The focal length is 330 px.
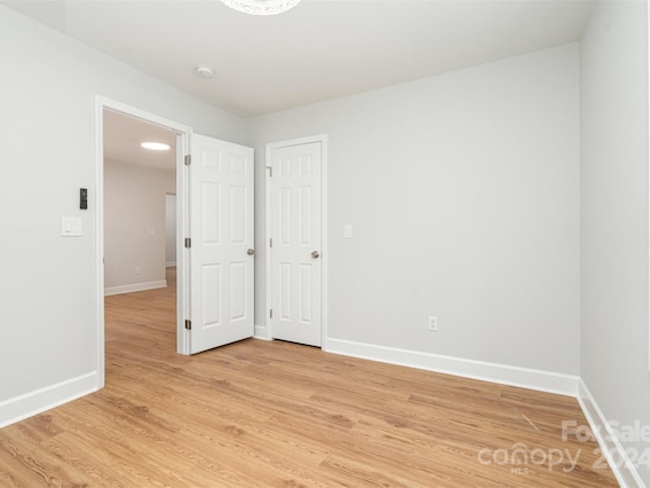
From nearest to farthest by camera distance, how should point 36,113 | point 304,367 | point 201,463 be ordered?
point 201,463
point 36,113
point 304,367

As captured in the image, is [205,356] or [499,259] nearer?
[499,259]

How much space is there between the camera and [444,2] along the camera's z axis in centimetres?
202

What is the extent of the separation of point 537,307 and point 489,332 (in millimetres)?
399

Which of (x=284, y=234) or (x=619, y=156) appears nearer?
(x=619, y=156)

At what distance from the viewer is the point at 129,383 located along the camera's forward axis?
8.41 ft

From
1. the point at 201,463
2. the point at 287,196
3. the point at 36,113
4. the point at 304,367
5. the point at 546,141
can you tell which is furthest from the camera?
the point at 287,196

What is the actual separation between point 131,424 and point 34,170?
174cm

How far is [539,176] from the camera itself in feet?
8.38

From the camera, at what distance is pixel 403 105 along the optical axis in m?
3.06

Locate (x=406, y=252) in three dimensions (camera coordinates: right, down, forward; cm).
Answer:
(74, 8, 305)

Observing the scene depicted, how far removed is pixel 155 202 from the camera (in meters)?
7.31

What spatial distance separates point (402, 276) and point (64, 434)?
2.64m

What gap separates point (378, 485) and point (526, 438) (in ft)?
3.23

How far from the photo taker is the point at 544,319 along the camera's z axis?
8.38 ft

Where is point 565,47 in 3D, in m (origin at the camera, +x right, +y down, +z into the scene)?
(1.73, -1.41, 2.47)

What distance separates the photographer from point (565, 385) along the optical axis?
2488 millimetres

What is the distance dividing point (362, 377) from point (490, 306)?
1.19 m

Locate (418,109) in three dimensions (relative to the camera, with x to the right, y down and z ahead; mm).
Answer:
(824, -1196, 2996)

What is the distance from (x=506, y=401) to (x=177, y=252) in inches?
120

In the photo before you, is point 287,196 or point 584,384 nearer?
point 584,384

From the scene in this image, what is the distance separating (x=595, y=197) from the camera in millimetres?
2085

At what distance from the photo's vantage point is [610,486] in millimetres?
1555
